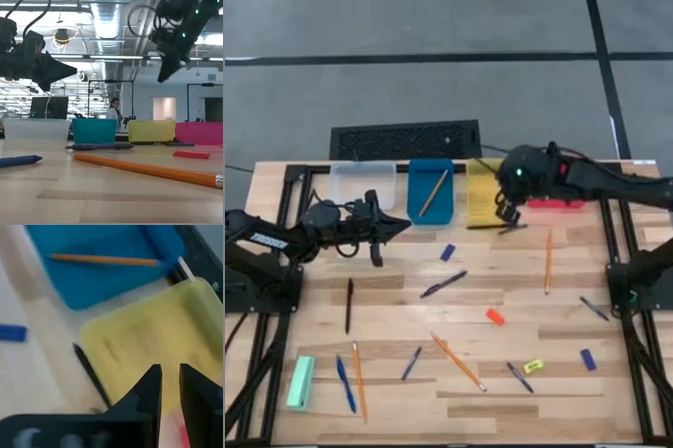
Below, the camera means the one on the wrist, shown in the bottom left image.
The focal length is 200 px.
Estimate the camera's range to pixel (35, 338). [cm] 28.8 cm.
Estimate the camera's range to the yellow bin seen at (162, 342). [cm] 29.8 cm.
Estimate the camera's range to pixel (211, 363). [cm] 29.3 cm.
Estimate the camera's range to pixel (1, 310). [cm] 29.6 cm.
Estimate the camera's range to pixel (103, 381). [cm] 26.3 cm.
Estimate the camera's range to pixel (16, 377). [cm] 27.2 cm.
